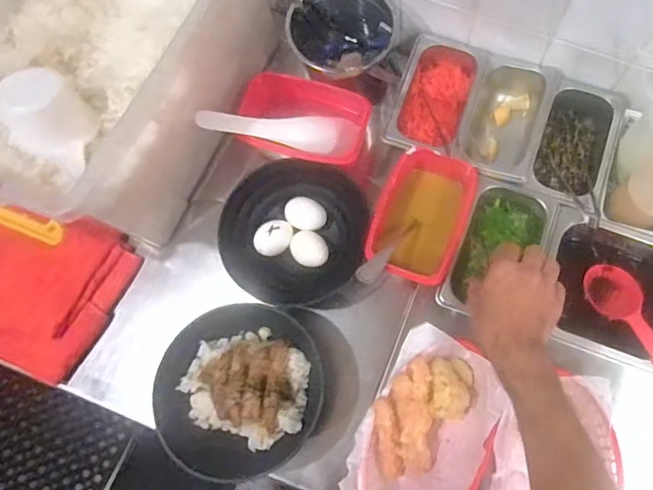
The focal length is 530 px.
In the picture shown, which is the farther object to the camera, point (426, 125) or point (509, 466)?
point (426, 125)

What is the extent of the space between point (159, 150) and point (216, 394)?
276 mm

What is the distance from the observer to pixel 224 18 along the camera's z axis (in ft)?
2.003

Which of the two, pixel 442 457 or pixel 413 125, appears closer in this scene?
pixel 442 457

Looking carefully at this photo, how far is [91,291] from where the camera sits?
2.393ft

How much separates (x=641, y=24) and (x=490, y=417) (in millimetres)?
476

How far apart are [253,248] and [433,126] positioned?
0.953 feet

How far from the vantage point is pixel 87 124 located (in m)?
0.630

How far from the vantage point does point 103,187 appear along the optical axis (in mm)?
543

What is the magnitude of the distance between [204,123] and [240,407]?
12.95 inches

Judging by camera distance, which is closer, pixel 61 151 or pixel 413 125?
pixel 61 151

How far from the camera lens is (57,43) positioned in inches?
25.75

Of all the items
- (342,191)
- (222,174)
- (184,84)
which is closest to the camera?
(184,84)

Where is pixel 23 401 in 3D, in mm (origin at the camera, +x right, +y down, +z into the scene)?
(-770, 401, 1563)

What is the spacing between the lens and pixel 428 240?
662 mm

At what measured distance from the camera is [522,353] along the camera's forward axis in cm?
49.2

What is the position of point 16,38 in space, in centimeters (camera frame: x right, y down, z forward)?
(-34.7, -23.9, 65.5)

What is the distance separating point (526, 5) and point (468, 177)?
0.218 meters

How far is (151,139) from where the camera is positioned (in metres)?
0.586

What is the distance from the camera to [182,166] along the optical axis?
691mm

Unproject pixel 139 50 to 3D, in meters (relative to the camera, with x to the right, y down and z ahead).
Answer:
(-0.213, -0.230, 0.650)

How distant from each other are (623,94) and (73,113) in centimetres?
66.8

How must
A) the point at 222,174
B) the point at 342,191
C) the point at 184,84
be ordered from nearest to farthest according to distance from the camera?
the point at 184,84
the point at 342,191
the point at 222,174
